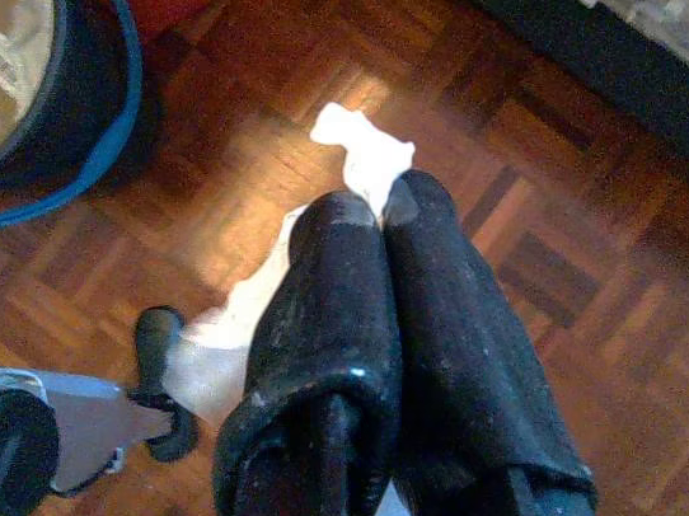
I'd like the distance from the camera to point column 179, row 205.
26.8 inches
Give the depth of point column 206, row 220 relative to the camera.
26.8 inches
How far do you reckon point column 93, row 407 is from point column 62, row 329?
12.3 inches
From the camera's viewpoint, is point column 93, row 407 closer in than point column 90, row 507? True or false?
true
